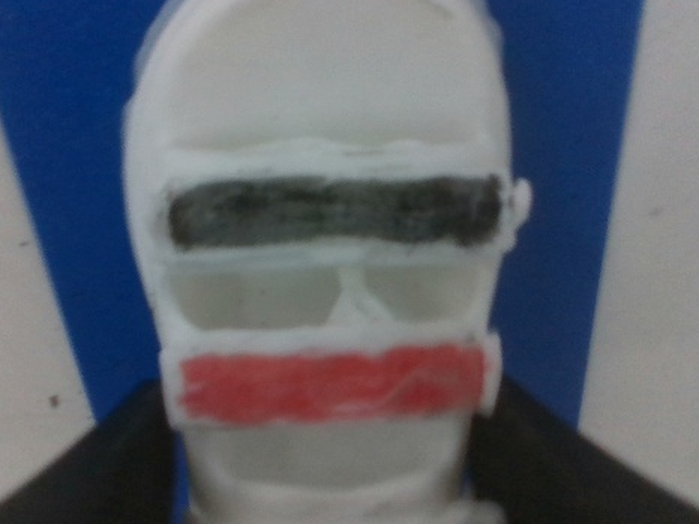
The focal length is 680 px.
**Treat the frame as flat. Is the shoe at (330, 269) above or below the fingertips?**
The shoe at (330, 269) appears above the fingertips in the frame.

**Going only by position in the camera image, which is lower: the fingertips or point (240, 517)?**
In the camera image, point (240, 517) appears lower than the fingertips.

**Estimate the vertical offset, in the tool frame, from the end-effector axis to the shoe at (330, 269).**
Shift 3.5 centimetres up to line up.

